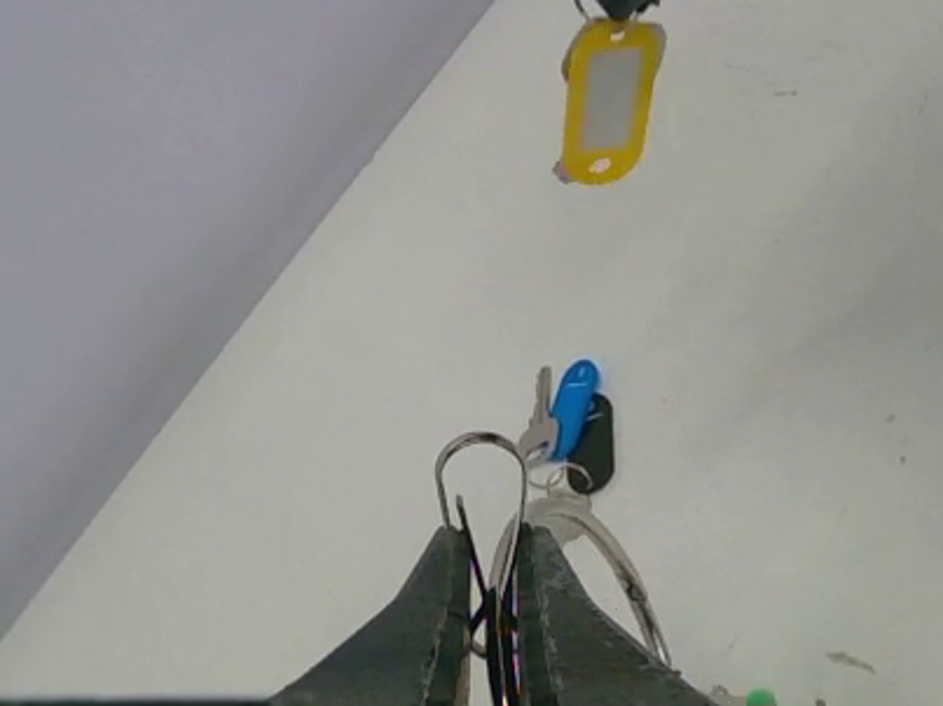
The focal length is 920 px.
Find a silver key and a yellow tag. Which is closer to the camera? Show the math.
Silver key: at (537, 445), depth ≈ 40.7 cm
Yellow tag: at (614, 59), depth ≈ 21.3 cm
Depths: 21.3 < 40.7
Closer: yellow tag
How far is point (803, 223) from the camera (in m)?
0.378
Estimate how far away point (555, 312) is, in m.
0.444
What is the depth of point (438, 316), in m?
0.499
